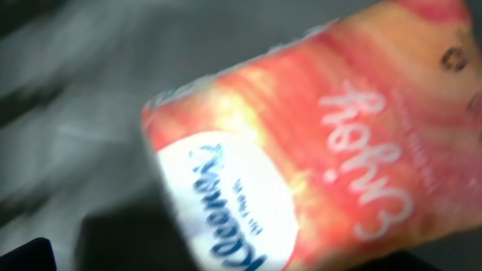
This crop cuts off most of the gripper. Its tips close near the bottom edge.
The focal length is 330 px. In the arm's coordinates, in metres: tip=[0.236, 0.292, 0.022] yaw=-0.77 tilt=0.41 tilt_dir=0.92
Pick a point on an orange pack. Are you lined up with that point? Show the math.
Orange pack: at (339, 156)
Spot straight below the gripper: (204, 258)
Offset right in the image ≈ 0.029 m
Offset up in the image ≈ 0.033 m
Image right, in the arm's axes = (cos(yaw), sin(yaw)) = (cos(-0.77), sin(-0.77)) = (0.718, -0.696)
Image up, in the arm's axes = (-sin(yaw), cos(yaw)) = (0.696, 0.718)
Move = offset right · image right + offset up · image up = 0.029 · (0.718, -0.696) + 0.033 · (0.696, 0.718) = (0.044, 0.004) m
Goal = tip + move = (0.236, 0.292) + (0.044, 0.004) = (0.280, 0.296) m
Distance to move = √(0.044² + 0.004²) = 0.044 m
Lined up (within 0.02 m)? 0.044 ≥ 0.02, so no
